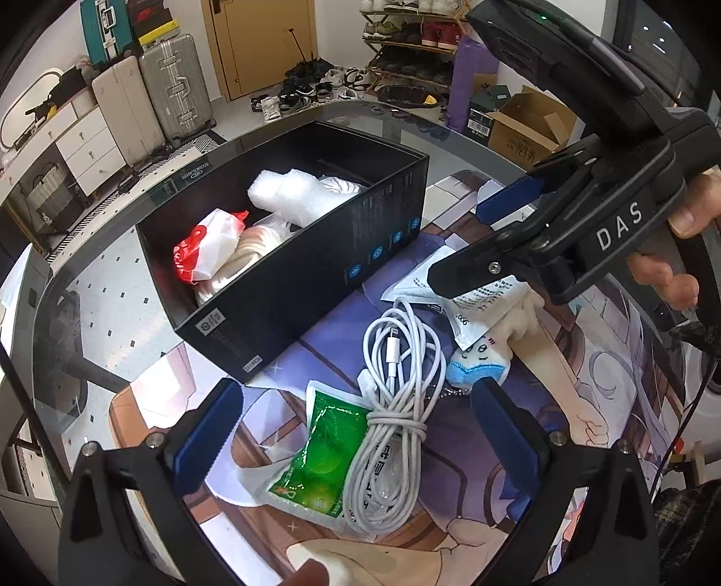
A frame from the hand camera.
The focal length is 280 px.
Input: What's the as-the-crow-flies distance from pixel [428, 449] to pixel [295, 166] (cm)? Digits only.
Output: 24.2
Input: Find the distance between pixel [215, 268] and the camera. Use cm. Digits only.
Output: 16.2
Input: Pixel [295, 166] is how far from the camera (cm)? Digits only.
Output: 22.3
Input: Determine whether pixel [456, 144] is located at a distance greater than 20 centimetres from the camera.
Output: yes
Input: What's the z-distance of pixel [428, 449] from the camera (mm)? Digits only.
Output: 140
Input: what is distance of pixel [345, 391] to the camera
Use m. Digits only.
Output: 0.160
